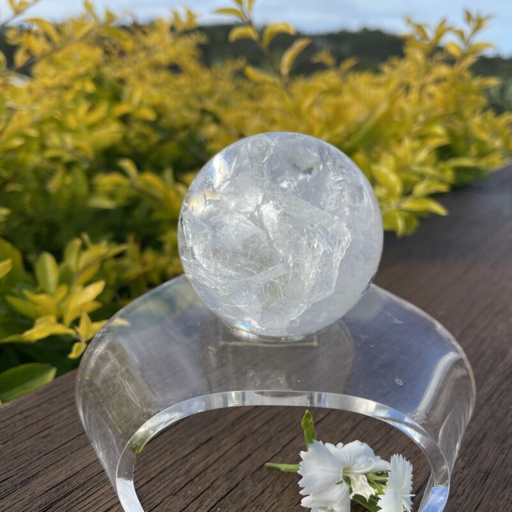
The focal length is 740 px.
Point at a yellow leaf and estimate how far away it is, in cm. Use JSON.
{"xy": [46, 329], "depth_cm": 27.9}
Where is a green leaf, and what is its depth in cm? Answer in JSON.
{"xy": [424, 205], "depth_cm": 35.6}
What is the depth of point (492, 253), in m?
0.419
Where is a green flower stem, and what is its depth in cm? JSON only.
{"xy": [283, 466], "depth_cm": 25.3}
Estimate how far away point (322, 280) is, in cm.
23.5
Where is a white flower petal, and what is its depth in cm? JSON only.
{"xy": [359, 458], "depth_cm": 23.8}
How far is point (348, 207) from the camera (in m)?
0.240
